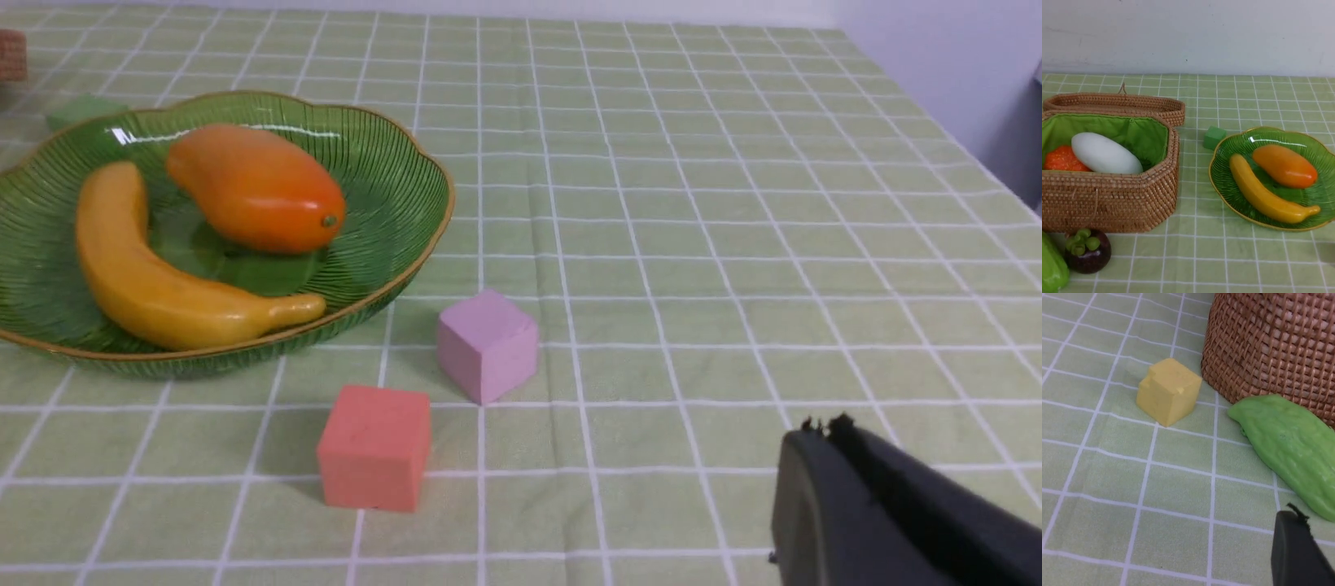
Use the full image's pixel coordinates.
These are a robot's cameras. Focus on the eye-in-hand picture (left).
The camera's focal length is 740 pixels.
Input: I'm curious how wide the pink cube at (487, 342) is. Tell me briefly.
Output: Measured across, the pink cube at (487, 342) comes to 0.051m.
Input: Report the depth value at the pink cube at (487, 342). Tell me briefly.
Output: The pink cube at (487, 342) sits 0.338m from the camera.
